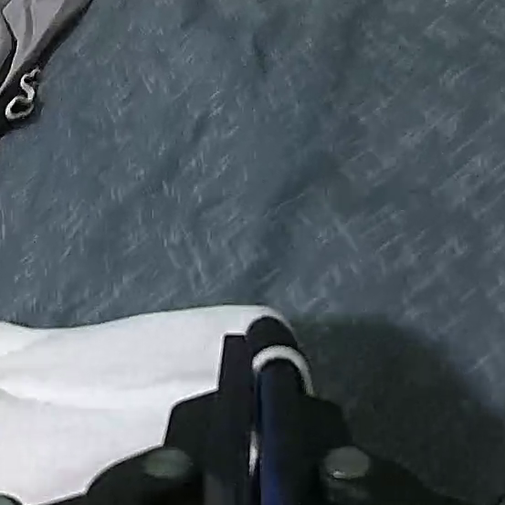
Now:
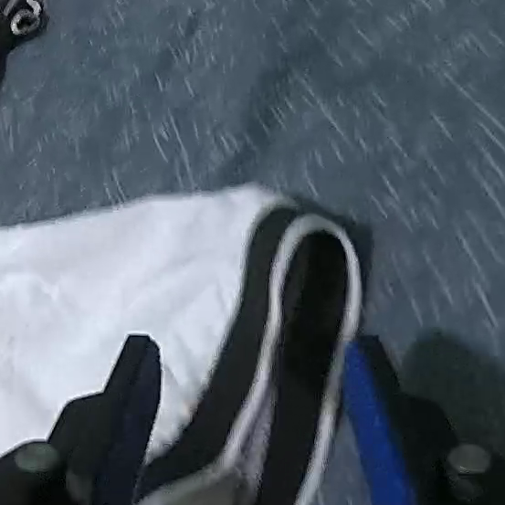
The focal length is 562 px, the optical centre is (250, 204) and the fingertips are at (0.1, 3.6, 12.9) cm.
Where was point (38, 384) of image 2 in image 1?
[31, 477]
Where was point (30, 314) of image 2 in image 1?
[24, 408]
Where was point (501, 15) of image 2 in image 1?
out of view
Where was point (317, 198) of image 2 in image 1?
[336, 315]
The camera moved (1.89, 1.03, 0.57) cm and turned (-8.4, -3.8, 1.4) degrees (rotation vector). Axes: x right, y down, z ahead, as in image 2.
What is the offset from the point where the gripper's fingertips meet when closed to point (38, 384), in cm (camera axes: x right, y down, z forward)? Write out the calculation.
Same point in image 1: (31, 477)
Lens distortion: too large to triangulate
Estimated depth ≈ 20.7 cm
Right of the camera ≈ -8.6 cm
Down from the camera ≈ 7.2 cm
From the fingertips = (right, down, depth) − fingertips = (-8.6, 7.2, 20.7) − (0.1, 3.6, 12.9) = (-8.7, 3.6, 7.8) cm
Would closing now pinch that exact spot? no
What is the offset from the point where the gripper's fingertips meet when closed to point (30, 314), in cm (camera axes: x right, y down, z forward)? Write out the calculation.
Same point in image 1: (24, 408)
Lens distortion: too large to triangulate
Estimated depth ≈ 22.9 cm
Right of the camera ≈ -9.6 cm
Down from the camera ≈ 4.8 cm
From the fingertips = (right, down, depth) − fingertips = (-9.6, 4.8, 22.9) − (0.1, 3.6, 12.9) = (-9.7, 1.2, 10.0) cm
Would closing now pinch that exact spot? no
